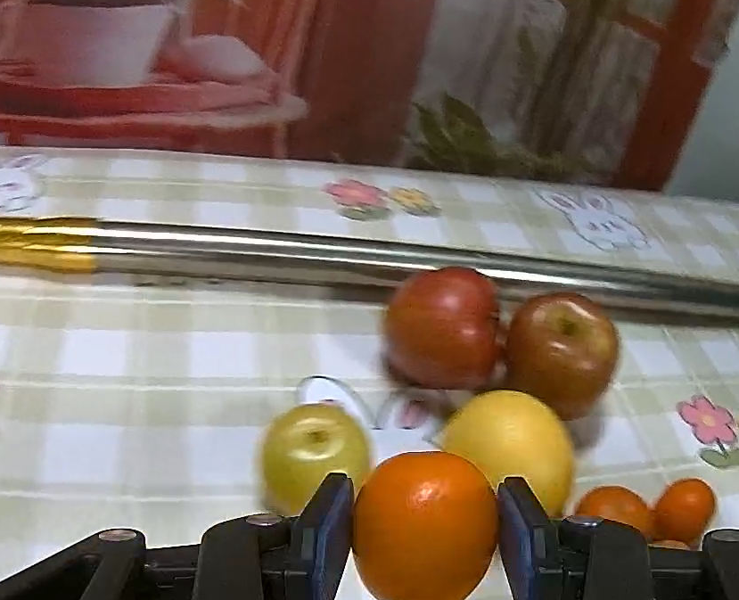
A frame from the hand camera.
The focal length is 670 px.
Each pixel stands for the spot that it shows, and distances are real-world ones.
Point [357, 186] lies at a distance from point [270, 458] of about 0.275m.
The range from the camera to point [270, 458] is 0.239m.
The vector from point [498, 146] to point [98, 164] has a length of 0.463m.
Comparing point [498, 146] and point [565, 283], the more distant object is point [498, 146].
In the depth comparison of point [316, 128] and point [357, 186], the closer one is point [357, 186].
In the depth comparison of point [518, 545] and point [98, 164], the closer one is point [518, 545].
